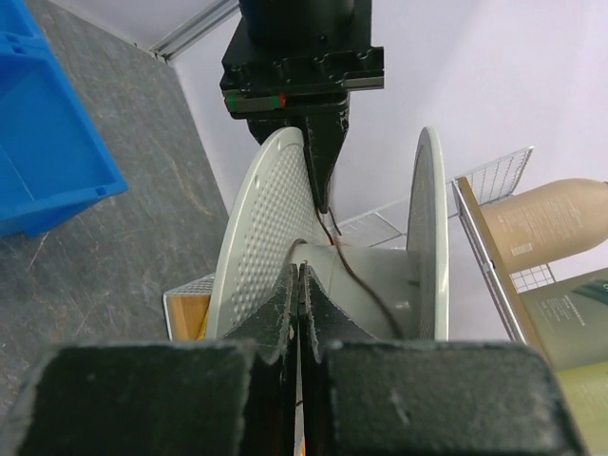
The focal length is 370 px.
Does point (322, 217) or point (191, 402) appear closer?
point (191, 402)

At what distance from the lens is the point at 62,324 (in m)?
0.381

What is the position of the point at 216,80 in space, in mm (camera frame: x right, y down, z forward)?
(-186, -320, 797)

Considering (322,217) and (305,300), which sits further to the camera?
(322,217)

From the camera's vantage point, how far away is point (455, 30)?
637 millimetres

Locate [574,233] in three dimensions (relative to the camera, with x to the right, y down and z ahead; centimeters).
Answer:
(30.1, 0.5, 40.6)

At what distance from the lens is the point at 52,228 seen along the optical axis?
0.386 m

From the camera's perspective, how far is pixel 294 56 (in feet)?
0.573

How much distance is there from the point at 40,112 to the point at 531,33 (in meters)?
0.707

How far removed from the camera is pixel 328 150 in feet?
0.652

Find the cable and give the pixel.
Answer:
(366, 290)

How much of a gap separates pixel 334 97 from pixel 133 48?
668 mm

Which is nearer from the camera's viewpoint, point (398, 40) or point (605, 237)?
point (605, 237)

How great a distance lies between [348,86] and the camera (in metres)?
0.171

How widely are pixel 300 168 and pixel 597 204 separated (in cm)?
37.8

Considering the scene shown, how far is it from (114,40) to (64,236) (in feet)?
1.347

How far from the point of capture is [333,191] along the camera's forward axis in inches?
28.32

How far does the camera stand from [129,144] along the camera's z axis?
0.578m
